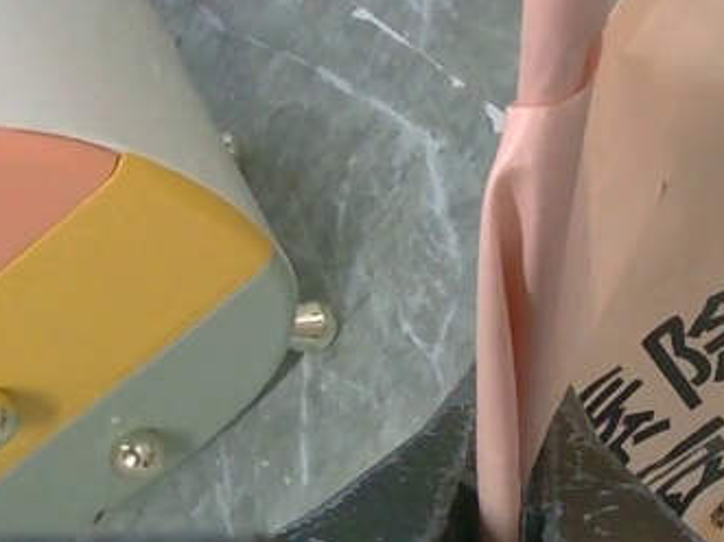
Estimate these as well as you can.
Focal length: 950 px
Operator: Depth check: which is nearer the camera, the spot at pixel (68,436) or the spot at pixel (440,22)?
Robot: spot at pixel (68,436)
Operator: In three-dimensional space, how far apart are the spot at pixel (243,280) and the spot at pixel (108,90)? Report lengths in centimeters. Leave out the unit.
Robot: 8.7
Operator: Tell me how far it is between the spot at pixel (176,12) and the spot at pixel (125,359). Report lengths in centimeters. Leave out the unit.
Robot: 29.9
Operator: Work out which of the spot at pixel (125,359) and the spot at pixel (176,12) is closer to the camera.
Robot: spot at pixel (125,359)
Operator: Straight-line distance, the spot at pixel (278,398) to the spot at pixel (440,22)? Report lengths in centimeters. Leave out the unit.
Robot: 21.3
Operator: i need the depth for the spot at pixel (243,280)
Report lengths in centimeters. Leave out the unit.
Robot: 38.7
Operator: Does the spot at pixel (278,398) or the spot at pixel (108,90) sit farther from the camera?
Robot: spot at pixel (278,398)
